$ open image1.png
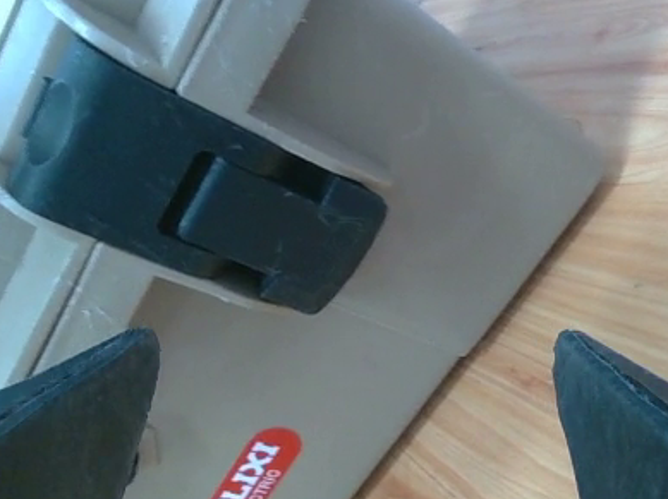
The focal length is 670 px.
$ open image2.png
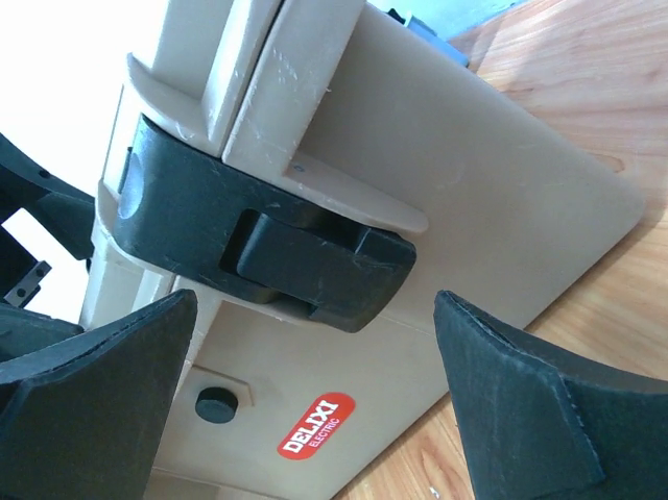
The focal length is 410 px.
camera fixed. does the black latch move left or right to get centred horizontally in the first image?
right
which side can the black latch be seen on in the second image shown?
left
